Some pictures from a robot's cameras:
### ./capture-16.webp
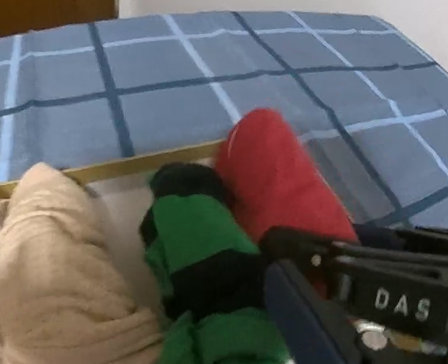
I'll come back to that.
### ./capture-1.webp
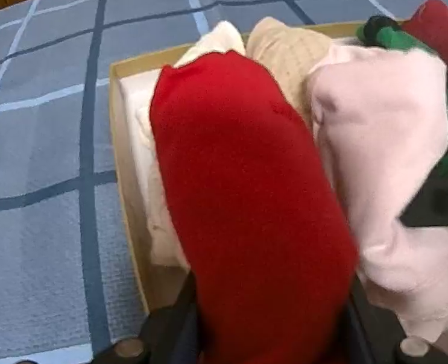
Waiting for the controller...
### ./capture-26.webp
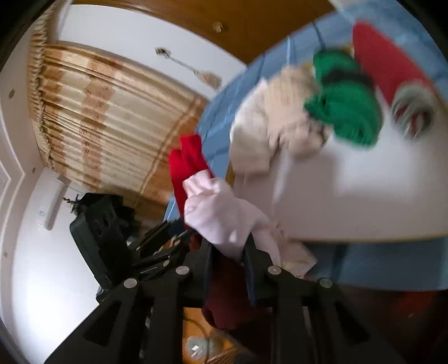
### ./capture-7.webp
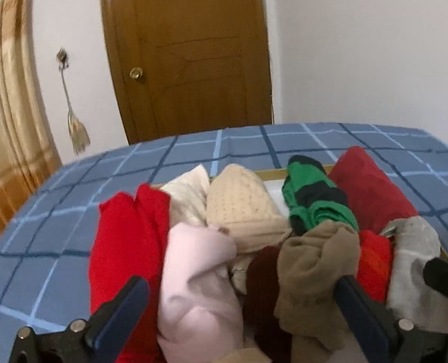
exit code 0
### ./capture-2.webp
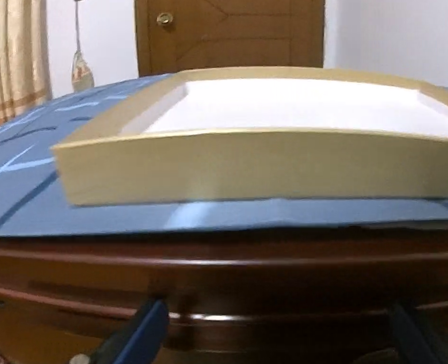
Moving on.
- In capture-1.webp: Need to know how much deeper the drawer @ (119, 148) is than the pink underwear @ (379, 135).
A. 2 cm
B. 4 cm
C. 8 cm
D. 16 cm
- C
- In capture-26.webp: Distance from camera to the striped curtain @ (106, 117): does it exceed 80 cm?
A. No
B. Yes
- B
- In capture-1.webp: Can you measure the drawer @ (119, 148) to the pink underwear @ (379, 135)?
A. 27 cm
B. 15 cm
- B
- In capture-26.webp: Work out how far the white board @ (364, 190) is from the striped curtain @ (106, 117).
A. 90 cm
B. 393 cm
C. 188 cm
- C
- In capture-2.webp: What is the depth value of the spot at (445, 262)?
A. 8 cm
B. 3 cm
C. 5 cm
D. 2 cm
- A
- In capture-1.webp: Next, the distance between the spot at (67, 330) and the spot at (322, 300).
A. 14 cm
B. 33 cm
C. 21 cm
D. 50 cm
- A
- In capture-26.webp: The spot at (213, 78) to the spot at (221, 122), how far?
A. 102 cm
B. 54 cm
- A
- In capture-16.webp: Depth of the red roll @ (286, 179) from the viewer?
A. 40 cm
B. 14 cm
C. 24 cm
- C
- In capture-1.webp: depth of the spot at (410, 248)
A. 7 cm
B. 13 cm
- B
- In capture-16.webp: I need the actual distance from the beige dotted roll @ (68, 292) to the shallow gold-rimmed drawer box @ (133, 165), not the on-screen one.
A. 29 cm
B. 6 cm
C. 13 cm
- C
